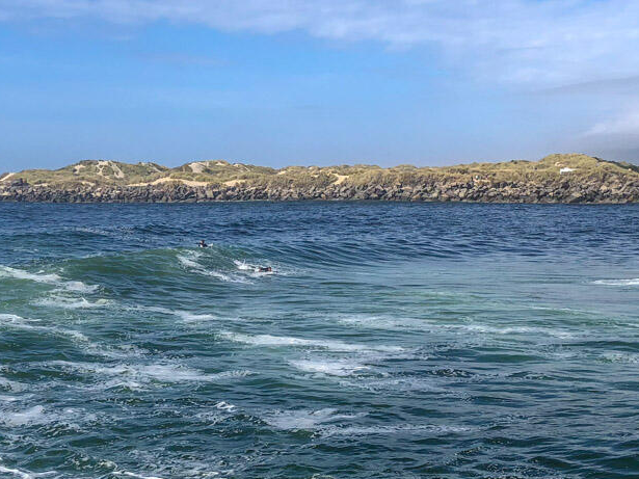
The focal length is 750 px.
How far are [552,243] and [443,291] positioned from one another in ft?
73.8

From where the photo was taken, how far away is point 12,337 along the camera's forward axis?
19.4 meters

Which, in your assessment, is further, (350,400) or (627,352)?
(627,352)

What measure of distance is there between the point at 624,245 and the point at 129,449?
41185mm

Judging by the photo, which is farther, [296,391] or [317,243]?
[317,243]

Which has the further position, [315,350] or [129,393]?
[315,350]

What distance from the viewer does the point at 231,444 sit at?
39.6 ft

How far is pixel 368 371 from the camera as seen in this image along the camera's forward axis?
1621cm

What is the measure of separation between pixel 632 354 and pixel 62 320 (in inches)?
605

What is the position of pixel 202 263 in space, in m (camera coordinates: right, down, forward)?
(-5.59, 1.16, 35.42)

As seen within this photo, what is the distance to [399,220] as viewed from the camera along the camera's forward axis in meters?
69.3

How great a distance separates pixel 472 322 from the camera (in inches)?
859

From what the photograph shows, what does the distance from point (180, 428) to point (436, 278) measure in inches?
809

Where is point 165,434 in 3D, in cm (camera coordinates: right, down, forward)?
(-262, 333, 1249)

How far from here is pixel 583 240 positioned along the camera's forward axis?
50.5 metres

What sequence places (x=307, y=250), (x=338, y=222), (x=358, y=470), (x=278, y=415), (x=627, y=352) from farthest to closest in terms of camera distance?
(x=338, y=222), (x=307, y=250), (x=627, y=352), (x=278, y=415), (x=358, y=470)

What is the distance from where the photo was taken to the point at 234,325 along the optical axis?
71.0 feet

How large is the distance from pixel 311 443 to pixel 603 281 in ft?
72.7

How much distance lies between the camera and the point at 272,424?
1296cm

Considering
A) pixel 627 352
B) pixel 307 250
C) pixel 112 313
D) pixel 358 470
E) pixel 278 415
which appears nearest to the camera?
pixel 358 470

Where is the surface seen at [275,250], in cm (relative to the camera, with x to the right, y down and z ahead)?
(-250, 69, 4252)

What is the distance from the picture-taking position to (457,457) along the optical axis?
11.5m

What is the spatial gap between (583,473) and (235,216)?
6665 centimetres
